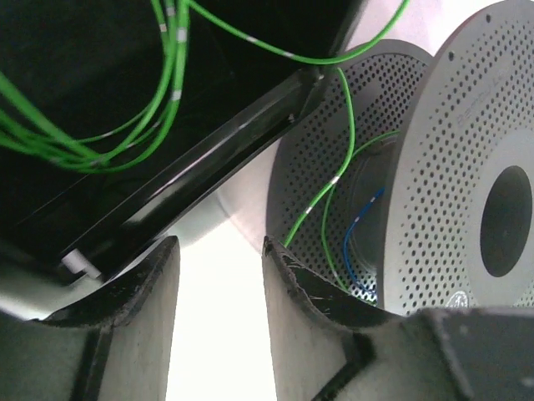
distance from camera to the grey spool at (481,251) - 170 mm
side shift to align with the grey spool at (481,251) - Right by 125 mm
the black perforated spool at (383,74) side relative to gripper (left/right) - Right
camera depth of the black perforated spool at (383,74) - 208 mm
